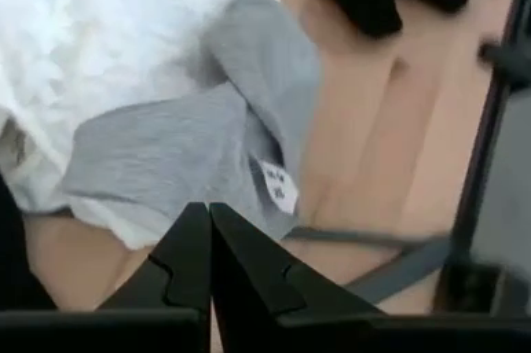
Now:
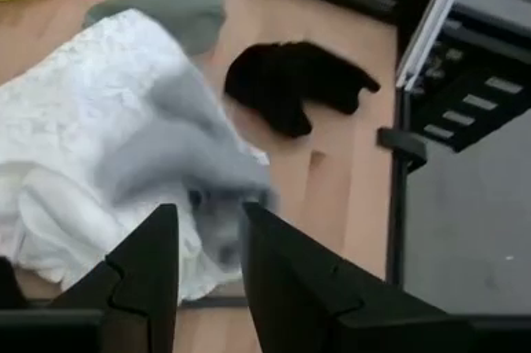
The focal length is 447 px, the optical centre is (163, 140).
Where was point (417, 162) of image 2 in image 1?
[521, 85]
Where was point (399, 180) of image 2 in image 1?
[495, 107]
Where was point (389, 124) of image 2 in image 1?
[499, 35]
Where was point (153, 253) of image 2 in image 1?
on the gripper
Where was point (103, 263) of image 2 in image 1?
on the gripper
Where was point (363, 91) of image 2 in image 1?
out of view
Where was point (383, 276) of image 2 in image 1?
[451, 222]
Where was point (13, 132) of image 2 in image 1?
out of view
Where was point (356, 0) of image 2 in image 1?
out of view
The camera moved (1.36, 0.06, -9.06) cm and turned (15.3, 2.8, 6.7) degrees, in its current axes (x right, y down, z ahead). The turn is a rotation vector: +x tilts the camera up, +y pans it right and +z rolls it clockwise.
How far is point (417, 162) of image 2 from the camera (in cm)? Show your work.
Match in image 1: (521, 85)
Lens distortion: too large to triangulate
Depth ≈ 51.7 cm
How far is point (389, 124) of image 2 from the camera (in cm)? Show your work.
Match in image 1: (499, 35)
Lens distortion: too large to triangulate
Depth ≈ 53.6 cm
